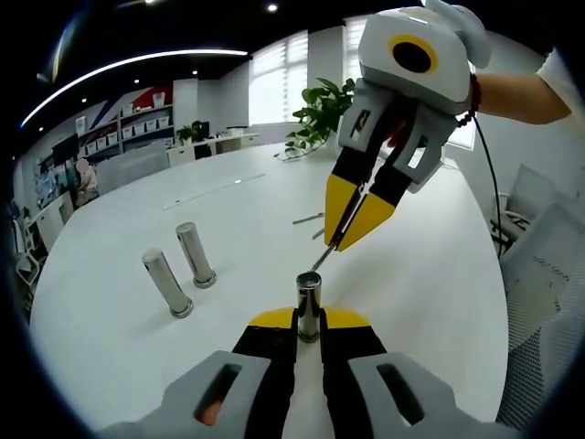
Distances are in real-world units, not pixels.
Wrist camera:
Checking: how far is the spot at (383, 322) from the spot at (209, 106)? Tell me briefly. Around 6089 mm, point to point.
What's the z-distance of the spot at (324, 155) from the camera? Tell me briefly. 792 mm, roughly.
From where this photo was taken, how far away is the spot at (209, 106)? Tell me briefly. Depth: 4313 mm.
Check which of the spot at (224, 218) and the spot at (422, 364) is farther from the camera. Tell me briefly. the spot at (224, 218)
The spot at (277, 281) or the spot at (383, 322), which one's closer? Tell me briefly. the spot at (383, 322)
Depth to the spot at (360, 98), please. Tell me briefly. Roughly 108 mm.
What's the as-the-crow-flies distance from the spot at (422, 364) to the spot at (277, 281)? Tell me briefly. I'd say 152 mm.
